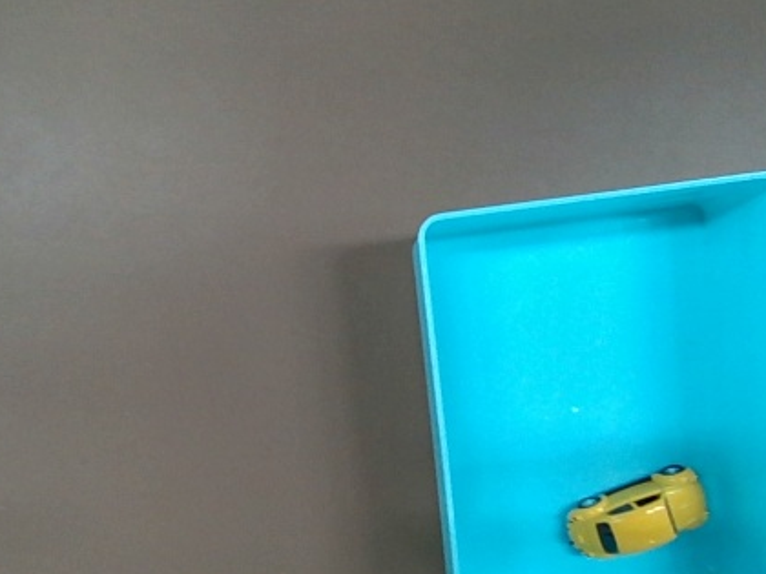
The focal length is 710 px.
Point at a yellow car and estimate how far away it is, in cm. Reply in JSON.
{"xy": [637, 516], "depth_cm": 52.4}
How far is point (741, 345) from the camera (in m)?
0.49
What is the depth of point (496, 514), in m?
0.56
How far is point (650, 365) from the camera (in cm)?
54.4
